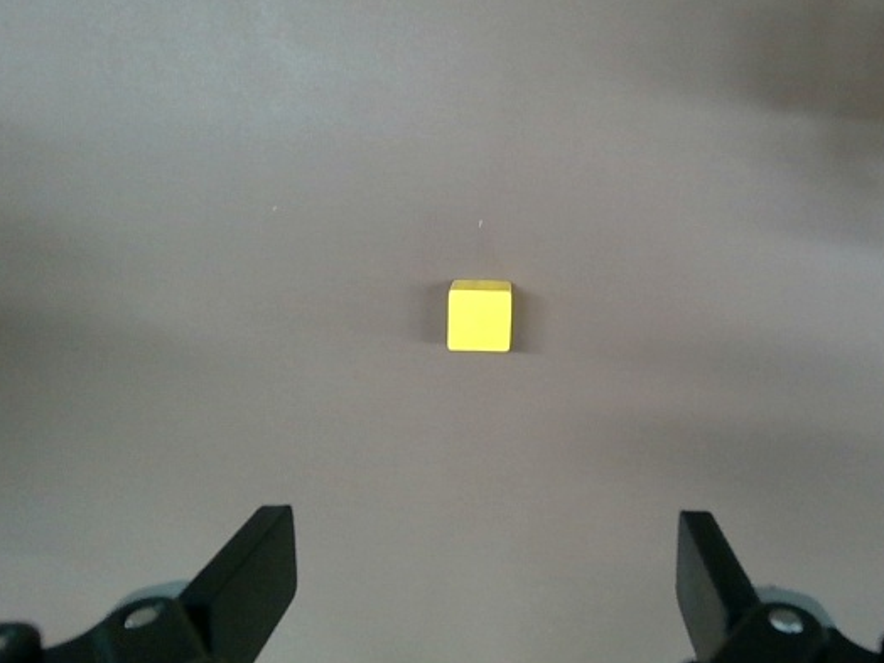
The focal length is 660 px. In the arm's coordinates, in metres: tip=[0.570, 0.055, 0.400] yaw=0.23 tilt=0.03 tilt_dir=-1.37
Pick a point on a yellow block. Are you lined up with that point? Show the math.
Yellow block: pixel (481, 304)
Going straight down, the gripper lands at: (519, 290)
Error right in the picture ≈ -0.029 m
Error up in the picture ≈ -0.005 m
Picture right, in the arm's axes = (cos(yaw), sin(yaw)) = (cos(0.23), sin(0.23)) = (0.974, 0.228)
Picture up, in the arm's axes = (-sin(yaw), cos(yaw)) = (-0.228, 0.974)
Move = error right * picture right + error up * picture up = -0.029 * (0.974, 0.228) + (-0.005) * (-0.228, 0.974) = (-0.027, -0.011) m
Goal = tip + move = (0.570, 0.055) + (-0.027, -0.011) = (0.543, 0.044) m
Distance to move = sqrt((-0.027)^2 + (-0.011)^2) = 0.029 m
Lined up (within 0.02 m)? 0.029 >= 0.02, so no
